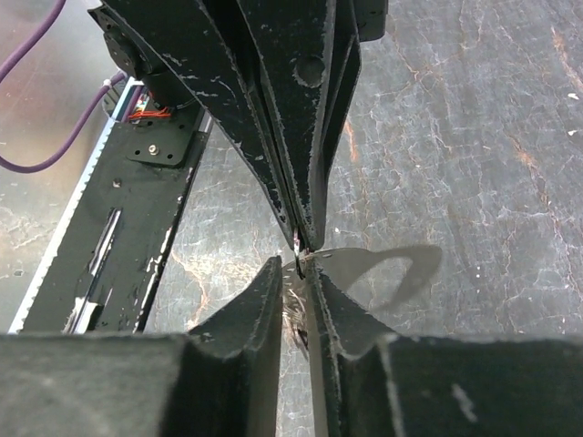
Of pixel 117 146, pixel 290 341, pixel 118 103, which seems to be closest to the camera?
pixel 290 341

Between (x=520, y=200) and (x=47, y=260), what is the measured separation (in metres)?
0.473

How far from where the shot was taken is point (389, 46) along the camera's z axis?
465 millimetres

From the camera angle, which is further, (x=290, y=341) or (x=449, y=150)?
(x=449, y=150)

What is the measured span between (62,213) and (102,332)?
0.479ft

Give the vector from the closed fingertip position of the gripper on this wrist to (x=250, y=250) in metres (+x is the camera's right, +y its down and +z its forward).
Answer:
(-0.040, 0.014, 0.234)

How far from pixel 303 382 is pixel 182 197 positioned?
222 millimetres

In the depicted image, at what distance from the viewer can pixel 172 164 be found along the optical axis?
42.6cm

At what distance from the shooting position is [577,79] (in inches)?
16.23

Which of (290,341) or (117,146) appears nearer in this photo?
(290,341)

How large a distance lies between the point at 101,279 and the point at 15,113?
27.7cm

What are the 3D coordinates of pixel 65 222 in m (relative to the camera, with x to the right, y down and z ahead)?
(-0.242, 0.004, 0.423)

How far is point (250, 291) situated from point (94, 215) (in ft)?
1.220

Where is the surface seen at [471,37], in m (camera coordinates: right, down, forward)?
(0.211, -0.211, 0.455)

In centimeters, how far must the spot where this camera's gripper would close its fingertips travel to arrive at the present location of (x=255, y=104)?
6.4

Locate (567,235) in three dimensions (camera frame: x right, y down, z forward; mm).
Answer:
(248, 15, 348)

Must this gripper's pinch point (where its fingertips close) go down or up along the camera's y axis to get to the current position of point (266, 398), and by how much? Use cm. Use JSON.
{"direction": "down", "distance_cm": 2.0}

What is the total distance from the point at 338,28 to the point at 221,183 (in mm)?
309

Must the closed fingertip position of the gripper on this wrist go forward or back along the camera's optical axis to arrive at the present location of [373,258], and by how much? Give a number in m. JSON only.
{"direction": "forward", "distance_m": 0.214}

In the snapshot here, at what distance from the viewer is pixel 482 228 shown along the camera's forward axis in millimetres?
361

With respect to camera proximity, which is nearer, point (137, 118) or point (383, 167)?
point (383, 167)

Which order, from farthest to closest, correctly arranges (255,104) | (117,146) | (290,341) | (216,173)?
(117,146), (216,173), (290,341), (255,104)

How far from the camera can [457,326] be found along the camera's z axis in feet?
1.082

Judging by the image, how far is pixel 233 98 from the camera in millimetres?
108

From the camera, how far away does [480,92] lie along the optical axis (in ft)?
1.384

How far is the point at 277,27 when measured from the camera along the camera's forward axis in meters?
0.088

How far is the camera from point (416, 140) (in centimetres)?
40.8
